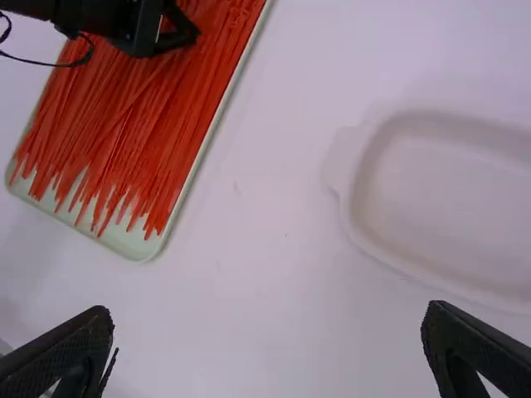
tool tip to the shallow white dish at pixel (x=439, y=200), distance please
Round it. Reply in plain English. Answer: Around 10 inches to the shallow white dish at pixel (x=439, y=200).
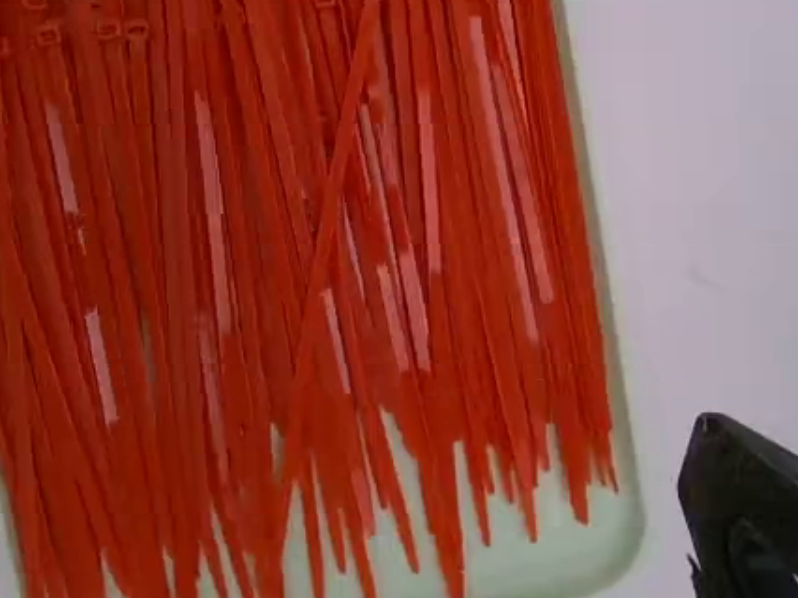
tool tip to the pale flat tray at pixel (x=592, y=550), distance please
Round it. Reply in plain English. Answer: Around 11 inches to the pale flat tray at pixel (x=592, y=550).
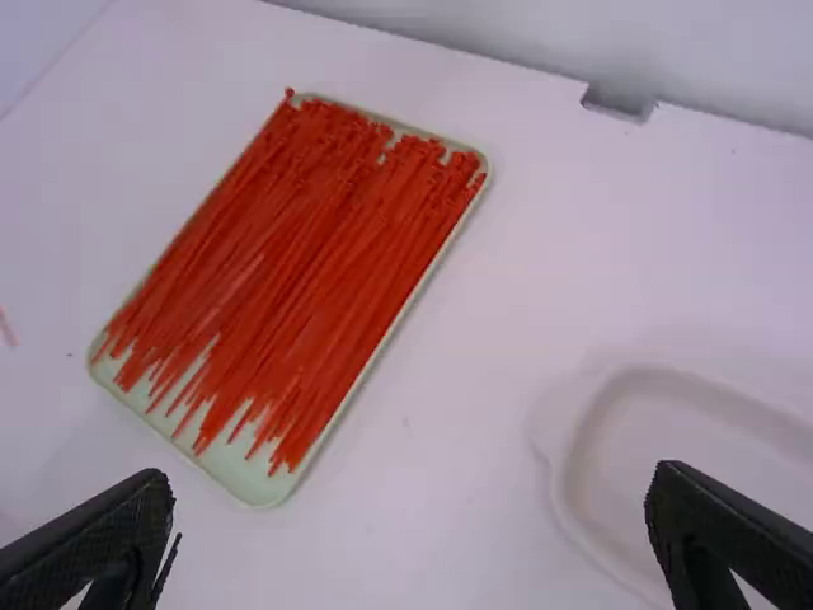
tool tip to the shallow white dish at pixel (x=694, y=439), distance please
Round it. Reply in plain English. Answer: Around 13 inches to the shallow white dish at pixel (x=694, y=439).
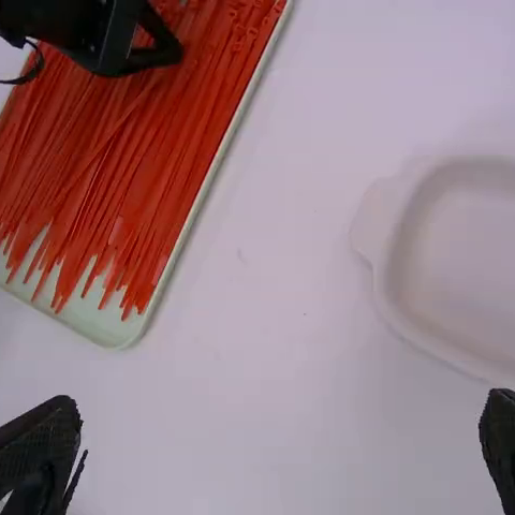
tool tip to the tray at pixel (x=96, y=322), distance please
Round it. Reply in plain English. Answer: Around 13 inches to the tray at pixel (x=96, y=322).
